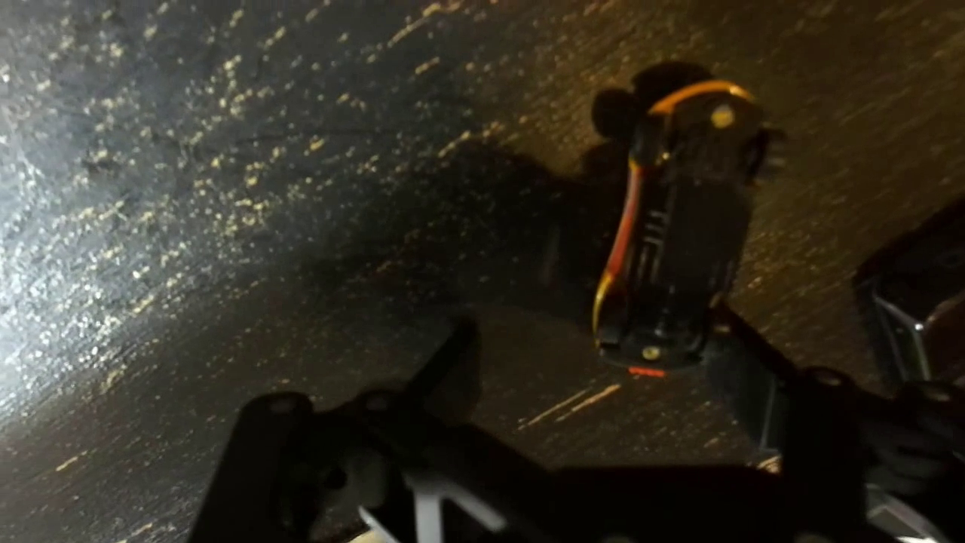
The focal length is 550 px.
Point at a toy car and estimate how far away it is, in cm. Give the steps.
Pixel: (679, 234)
Edge pixels: (650, 368), (720, 80)
Apparent span = √((720 - 650)² + (368 - 80)²) = 296 px
Real span ≈ 7.2 cm
Distance = focal length · real span / apparent span = 550 · 7.2 / 296 = 13.4 cm
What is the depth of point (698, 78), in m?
0.129
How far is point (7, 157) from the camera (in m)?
0.117
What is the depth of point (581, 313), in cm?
15.6
